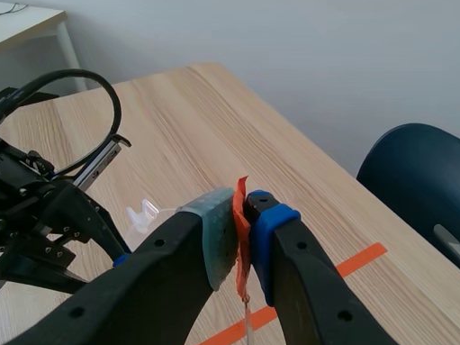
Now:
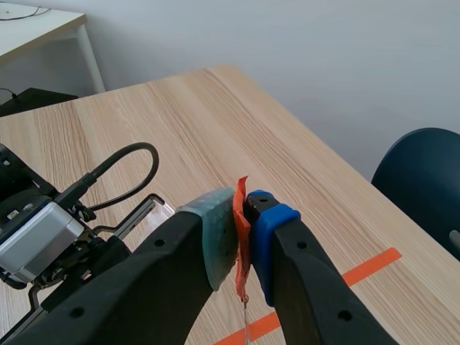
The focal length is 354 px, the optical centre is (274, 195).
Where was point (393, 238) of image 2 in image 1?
[379, 233]
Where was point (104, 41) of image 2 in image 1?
[85, 39]
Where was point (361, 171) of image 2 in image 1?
[346, 168]
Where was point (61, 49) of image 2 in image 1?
[40, 47]
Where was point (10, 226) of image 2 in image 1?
moved
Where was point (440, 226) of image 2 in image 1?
[424, 220]
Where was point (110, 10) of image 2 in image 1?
[90, 7]
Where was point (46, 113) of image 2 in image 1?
[25, 112]
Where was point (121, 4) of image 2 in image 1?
[102, 0]
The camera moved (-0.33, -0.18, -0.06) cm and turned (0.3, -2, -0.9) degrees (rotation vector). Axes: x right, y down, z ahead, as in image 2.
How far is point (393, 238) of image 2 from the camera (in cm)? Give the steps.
Same point in image 1: (379, 233)
Lens distortion: small
Without the rotation = (379, 233) rotated by (-0.3, 2, 0.9) degrees = (392, 237)
Parallax in x = 392 − 393 = -1 px, too small to triangulate
Estimated depth ≈ 51.9 cm
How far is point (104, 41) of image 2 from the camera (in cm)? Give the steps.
Same point in image 1: (85, 39)
Lens distortion: small
Without the rotation = (85, 39) rotated by (-0.3, 2, 0.9) degrees = (103, 41)
Parallax in x = 103 − 104 = -1 px, too small to triangulate
Estimated depth ≈ 127.2 cm
